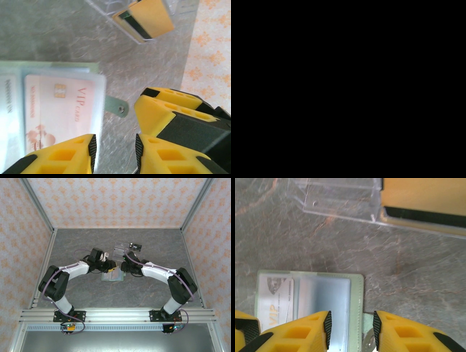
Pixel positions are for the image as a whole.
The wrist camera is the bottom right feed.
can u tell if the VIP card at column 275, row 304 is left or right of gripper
Left, as far as I can tell.
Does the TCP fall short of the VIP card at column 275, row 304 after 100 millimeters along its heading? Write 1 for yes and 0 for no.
0
